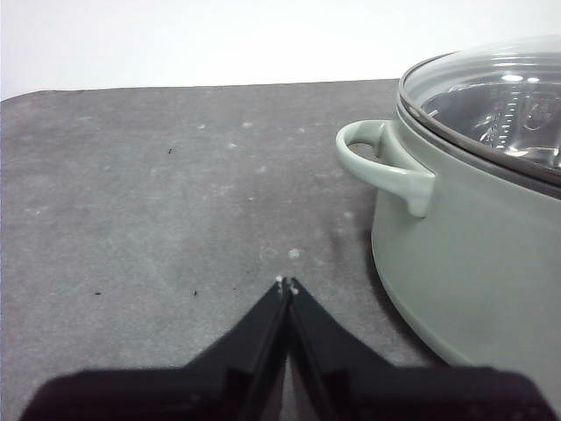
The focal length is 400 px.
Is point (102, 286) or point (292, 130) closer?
point (102, 286)

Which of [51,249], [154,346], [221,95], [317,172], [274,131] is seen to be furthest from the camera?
[221,95]

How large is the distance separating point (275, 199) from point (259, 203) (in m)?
0.018

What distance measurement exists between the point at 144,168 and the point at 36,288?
0.196 metres

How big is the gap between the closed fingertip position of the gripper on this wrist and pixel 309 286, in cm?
17.1

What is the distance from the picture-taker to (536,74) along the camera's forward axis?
295mm

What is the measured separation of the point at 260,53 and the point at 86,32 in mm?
297

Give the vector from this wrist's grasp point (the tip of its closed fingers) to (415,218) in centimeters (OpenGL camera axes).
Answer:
(6.7, 2.3, -7.3)

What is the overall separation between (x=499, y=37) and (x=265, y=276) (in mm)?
685

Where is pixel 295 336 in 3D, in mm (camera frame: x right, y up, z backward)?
(2, -32, -102)

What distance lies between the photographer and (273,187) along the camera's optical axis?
42.4 cm

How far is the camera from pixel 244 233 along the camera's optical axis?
35.6cm

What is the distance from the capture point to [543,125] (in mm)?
305

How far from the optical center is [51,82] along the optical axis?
72.5 cm

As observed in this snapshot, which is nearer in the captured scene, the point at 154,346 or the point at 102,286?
the point at 154,346

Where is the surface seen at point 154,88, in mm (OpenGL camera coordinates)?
(-243, 226, -734)

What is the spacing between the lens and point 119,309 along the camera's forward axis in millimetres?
285

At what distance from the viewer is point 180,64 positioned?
72.0 centimetres

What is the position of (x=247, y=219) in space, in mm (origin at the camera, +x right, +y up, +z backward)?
(-37, -8, -375)

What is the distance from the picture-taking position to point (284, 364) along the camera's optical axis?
120 mm

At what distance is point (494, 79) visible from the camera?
0.295 m

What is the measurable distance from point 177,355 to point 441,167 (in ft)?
0.627

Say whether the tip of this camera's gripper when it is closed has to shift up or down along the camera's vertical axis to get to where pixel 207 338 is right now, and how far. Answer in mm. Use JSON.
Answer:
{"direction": "down", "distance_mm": 57}

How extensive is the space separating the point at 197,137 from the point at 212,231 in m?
0.223

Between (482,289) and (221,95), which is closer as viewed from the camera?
(482,289)

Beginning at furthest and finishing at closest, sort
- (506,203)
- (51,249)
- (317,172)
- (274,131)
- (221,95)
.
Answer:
(221,95)
(274,131)
(317,172)
(51,249)
(506,203)

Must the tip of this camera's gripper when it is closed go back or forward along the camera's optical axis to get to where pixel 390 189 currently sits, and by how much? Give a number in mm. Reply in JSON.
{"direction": "forward", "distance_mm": 62}
